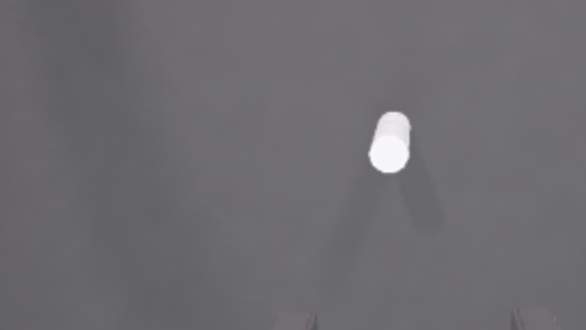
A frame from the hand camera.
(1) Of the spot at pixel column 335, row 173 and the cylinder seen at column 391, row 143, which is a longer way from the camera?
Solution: The spot at pixel column 335, row 173 lies farther out.
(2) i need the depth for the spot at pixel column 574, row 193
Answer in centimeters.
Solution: Looks like 28.8 centimeters.
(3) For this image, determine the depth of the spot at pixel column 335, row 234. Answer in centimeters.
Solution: 33.0 centimeters.
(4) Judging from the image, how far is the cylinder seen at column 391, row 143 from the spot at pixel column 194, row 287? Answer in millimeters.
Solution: That's roughly 186 millimeters.
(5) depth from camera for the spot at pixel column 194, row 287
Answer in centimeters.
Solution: 36.6 centimeters, roughly.
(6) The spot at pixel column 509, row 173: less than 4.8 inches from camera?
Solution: no
